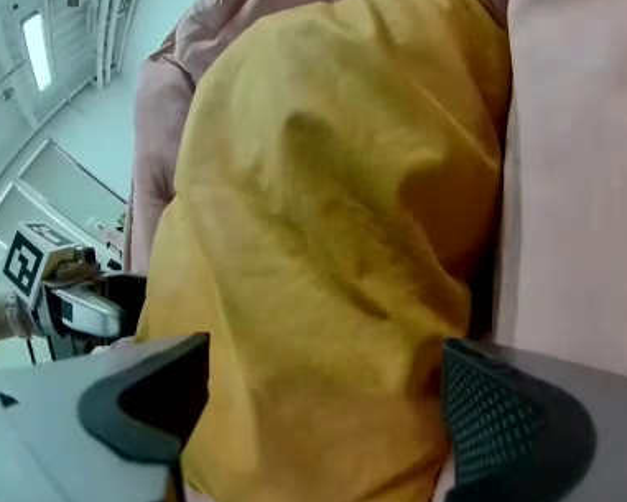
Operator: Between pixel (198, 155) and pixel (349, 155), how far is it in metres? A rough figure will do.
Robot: 0.12 m.
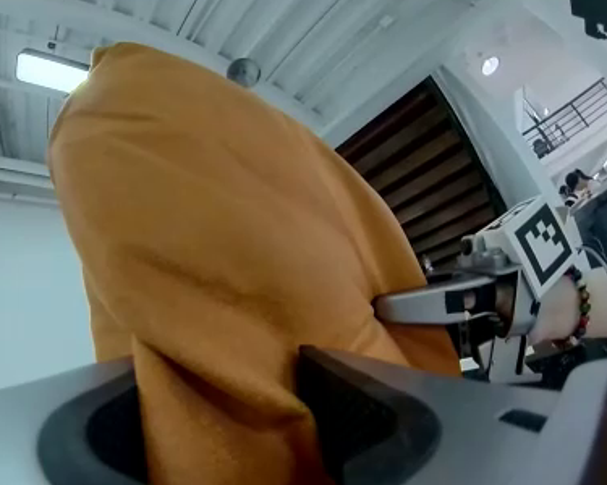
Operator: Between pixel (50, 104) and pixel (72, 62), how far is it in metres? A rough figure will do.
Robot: 0.70 m.
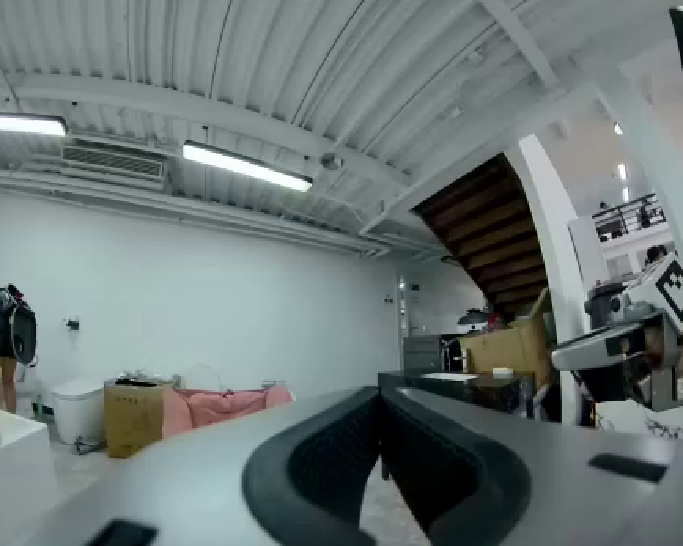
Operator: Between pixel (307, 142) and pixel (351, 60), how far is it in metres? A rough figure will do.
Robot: 0.79 m.
